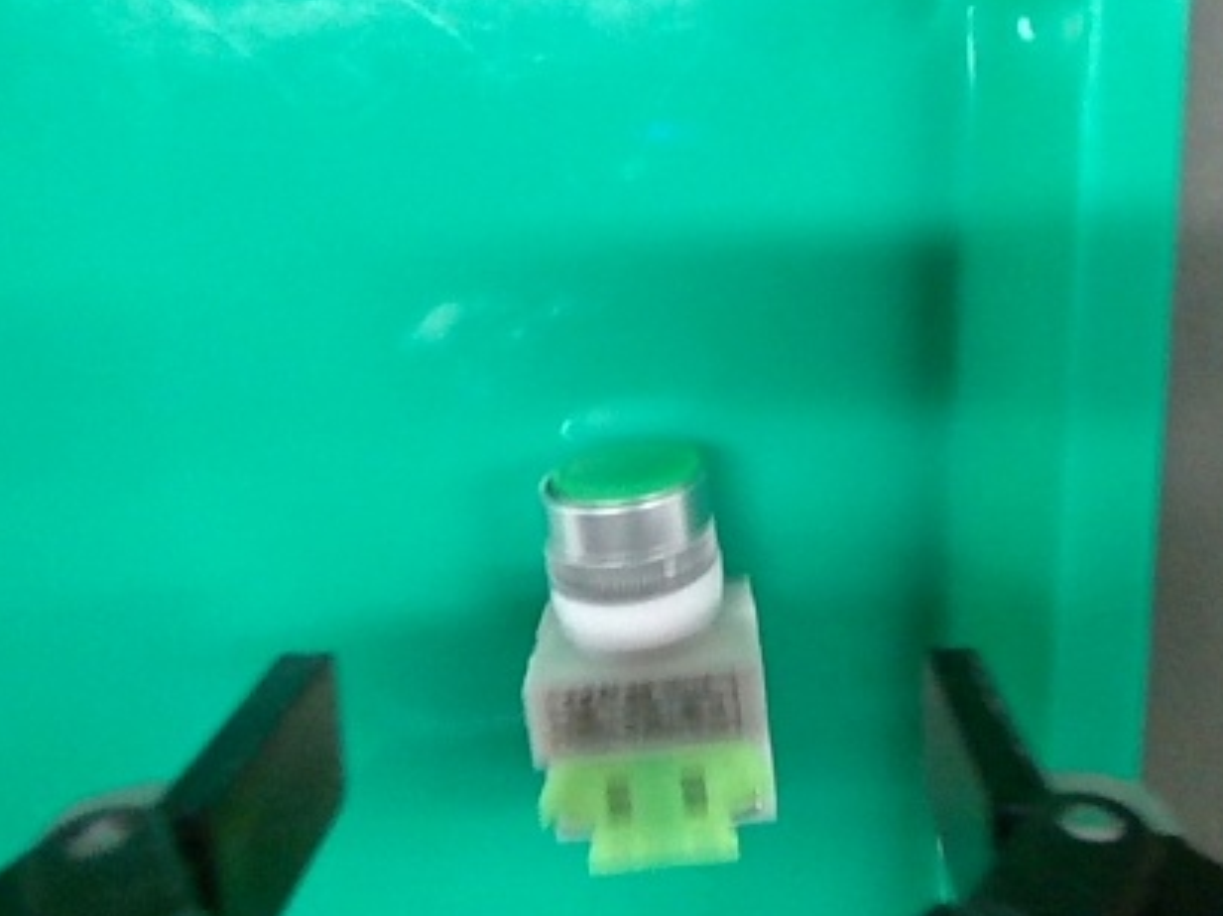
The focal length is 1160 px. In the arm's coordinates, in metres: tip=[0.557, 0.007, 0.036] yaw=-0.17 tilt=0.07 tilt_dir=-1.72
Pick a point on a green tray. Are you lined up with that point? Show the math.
Green tray: at (290, 129)
Where the gripper would land: (637, 696)
Offset right in the picture ≈ -0.055 m
Offset up in the picture ≈ 0.087 m
Picture right, in the arm's axes = (cos(yaw), sin(yaw)) = (cos(-0.17), sin(-0.17)) = (0.986, -0.169)
Picture up, in the arm's axes = (-sin(yaw), cos(yaw)) = (0.169, 0.986)
Move = offset right · picture right + offset up · picture up = -0.055 · (0.986, -0.169) + 0.087 · (0.169, 0.986) = (-0.040, 0.095) m
Target = tip + move = (0.557, 0.007) + (-0.040, 0.095) = (0.517, 0.102) m
Length of the move = √((-0.040)² + 0.095²) = 0.103 m
Lined up (within 0.02 m)? 0.103 ≥ 0.02, so no
